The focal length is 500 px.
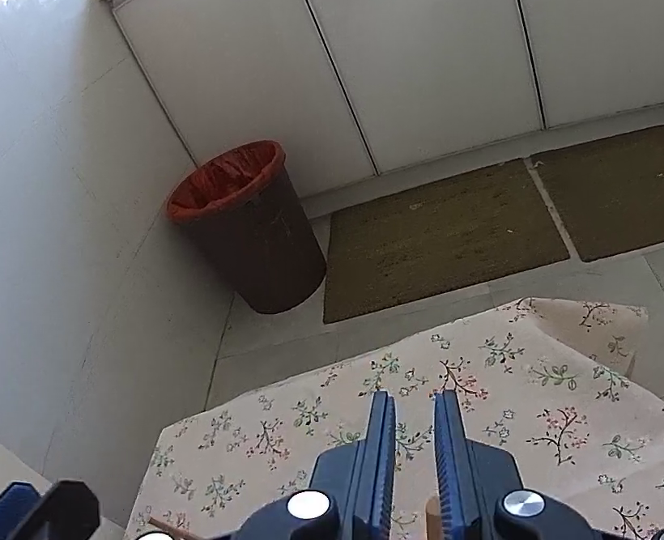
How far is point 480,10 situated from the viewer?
2.896 feet

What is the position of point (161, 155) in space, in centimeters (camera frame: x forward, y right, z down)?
(104.4, -38.2, -25.2)

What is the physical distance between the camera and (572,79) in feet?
3.133

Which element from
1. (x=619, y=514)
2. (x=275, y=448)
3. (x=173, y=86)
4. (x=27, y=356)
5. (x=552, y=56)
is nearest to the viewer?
(x=619, y=514)

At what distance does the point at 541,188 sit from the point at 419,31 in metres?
0.437

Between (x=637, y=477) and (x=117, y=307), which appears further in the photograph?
(x=117, y=307)

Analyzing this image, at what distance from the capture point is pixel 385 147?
1.124 meters

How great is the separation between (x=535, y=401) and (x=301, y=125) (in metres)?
0.856

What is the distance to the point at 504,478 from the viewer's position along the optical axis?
0.276ft

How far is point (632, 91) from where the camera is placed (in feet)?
3.112

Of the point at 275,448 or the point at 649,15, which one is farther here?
the point at 649,15

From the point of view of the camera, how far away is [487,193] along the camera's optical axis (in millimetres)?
1093

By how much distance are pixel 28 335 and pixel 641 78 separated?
128.7 cm

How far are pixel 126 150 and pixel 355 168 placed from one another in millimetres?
527

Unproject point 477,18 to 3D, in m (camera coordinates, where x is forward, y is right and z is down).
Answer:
(0.892, 0.276, -0.515)

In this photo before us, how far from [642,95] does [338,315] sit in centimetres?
86.3

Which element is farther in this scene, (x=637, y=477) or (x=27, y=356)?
(x=27, y=356)

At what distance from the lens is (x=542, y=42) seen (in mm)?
908

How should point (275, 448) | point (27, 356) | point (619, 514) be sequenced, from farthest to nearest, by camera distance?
point (27, 356) > point (275, 448) > point (619, 514)

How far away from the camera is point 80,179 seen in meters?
0.790

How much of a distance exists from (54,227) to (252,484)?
1.702ft

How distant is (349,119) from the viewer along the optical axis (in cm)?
107.9

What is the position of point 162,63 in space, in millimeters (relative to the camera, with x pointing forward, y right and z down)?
(1004, -391, -454)
